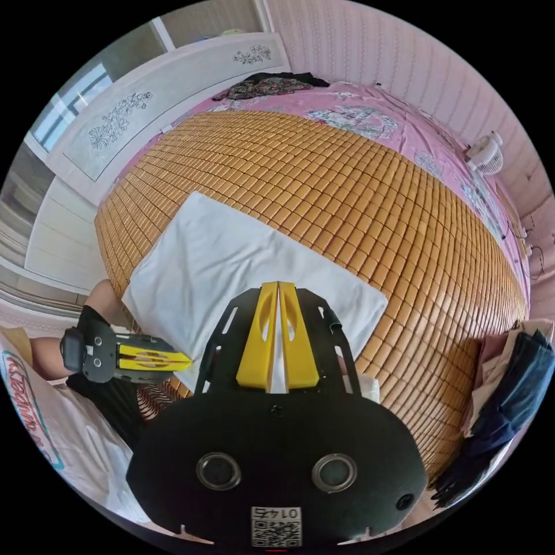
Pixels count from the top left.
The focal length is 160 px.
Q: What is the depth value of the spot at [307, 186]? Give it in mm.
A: Somewhere near 304 millimetres.
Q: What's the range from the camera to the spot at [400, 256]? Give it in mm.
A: Close to 246 millimetres.
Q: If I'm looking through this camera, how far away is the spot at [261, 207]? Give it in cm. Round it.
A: About 30 centimetres from the camera.
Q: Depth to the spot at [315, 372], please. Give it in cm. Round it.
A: It's 6 centimetres away.
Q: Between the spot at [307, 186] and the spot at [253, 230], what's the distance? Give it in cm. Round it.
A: Estimated: 15 centimetres.
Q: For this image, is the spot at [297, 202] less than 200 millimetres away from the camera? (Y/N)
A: N
